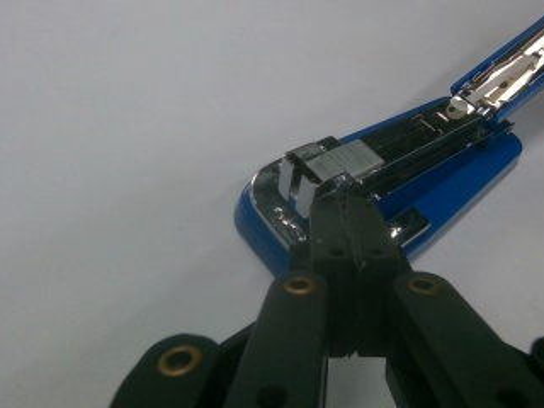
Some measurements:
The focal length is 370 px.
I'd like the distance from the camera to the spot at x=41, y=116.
The camera is 167 millimetres from the spot at x=41, y=116.
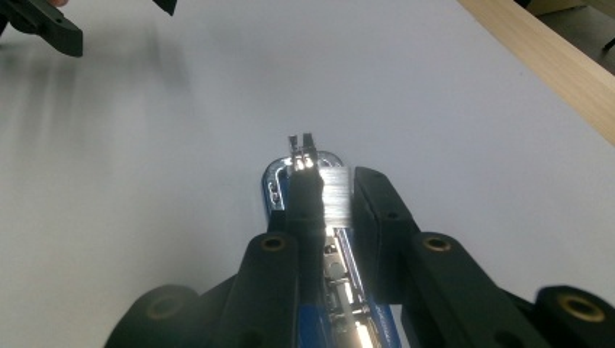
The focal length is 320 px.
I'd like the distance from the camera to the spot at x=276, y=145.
The camera is 241 millimetres from the spot at x=276, y=145.
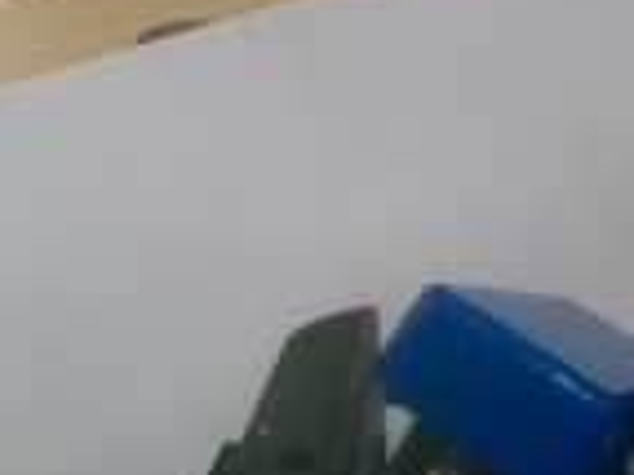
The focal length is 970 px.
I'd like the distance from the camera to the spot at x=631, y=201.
The camera is 301 millimetres from the spot at x=631, y=201.
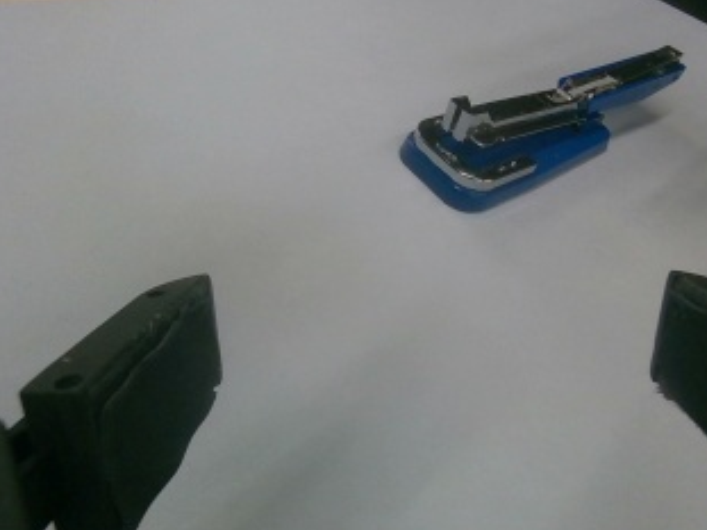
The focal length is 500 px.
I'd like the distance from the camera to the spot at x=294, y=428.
The camera is 157 millimetres from the spot at x=294, y=428.
